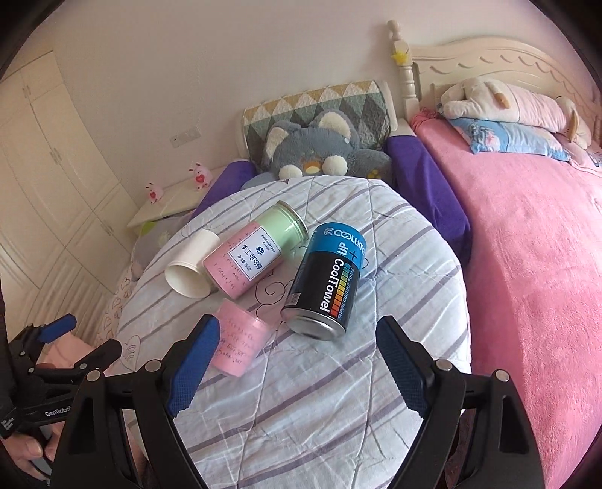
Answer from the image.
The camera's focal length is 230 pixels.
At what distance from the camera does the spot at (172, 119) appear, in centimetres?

113.8cm, roughly.

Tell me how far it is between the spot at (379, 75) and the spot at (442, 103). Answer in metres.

It comes to 0.323m.

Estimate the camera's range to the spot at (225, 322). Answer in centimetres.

That's 21.8cm.

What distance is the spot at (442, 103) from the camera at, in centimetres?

Somewhere near 71.2cm.

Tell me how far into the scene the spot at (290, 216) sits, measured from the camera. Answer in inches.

Estimated at 11.6in.

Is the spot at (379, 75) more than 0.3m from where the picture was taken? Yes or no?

yes

